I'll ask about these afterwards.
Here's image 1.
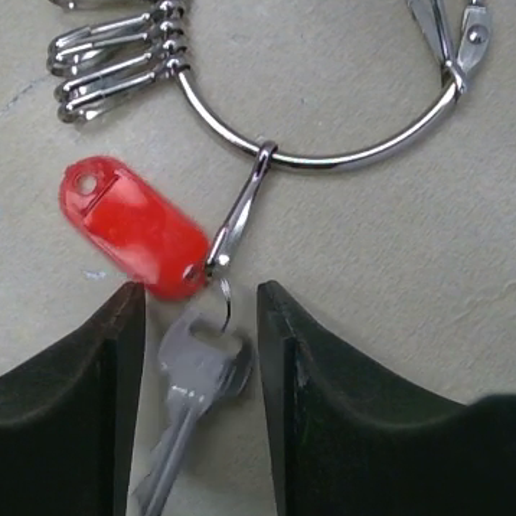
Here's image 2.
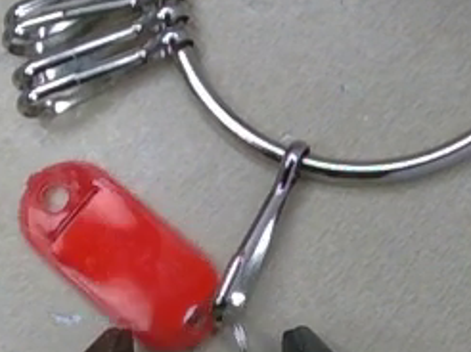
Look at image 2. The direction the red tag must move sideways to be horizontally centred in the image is right.
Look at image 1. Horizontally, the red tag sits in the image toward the left.
